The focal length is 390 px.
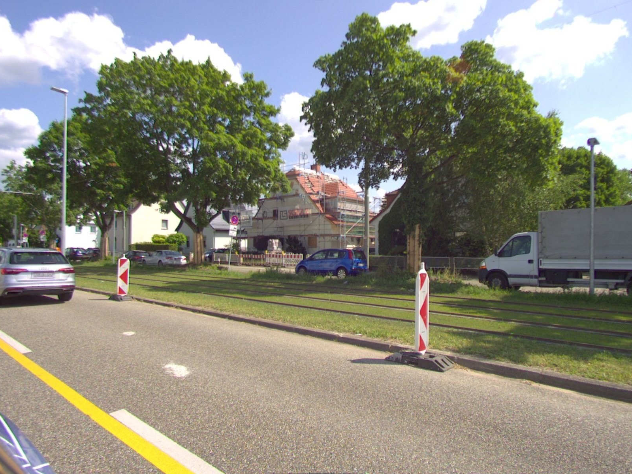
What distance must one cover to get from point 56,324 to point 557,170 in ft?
51.0

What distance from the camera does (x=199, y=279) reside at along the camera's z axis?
67.4 ft

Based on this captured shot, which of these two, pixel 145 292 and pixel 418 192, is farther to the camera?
pixel 418 192

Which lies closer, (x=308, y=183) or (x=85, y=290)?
(x=85, y=290)

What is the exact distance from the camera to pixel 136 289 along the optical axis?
1468 centimetres

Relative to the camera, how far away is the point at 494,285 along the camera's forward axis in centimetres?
1396

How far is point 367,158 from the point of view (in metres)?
19.5

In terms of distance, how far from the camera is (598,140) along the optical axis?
11.3 m

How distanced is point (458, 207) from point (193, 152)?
17.9 m

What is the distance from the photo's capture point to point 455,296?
496 inches

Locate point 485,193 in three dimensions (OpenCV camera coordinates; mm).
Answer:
(9427, -2347, 21782)

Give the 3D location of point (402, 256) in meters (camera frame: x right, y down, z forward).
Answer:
(5.68, 1.28, 25.82)

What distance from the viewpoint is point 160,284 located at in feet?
56.7

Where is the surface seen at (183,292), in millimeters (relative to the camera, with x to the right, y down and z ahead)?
(-4630, 1870, 13887)

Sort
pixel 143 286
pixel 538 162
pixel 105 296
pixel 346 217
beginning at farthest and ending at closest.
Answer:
pixel 346 217, pixel 143 286, pixel 538 162, pixel 105 296

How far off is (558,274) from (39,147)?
4043 cm

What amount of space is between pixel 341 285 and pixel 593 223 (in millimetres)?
8915

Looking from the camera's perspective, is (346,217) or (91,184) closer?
(346,217)

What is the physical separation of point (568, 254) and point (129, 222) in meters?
60.7

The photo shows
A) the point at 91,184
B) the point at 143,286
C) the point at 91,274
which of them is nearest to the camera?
the point at 91,274

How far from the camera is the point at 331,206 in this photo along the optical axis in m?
38.9

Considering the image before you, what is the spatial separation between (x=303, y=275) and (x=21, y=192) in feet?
141

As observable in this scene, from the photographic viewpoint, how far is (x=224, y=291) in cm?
1427
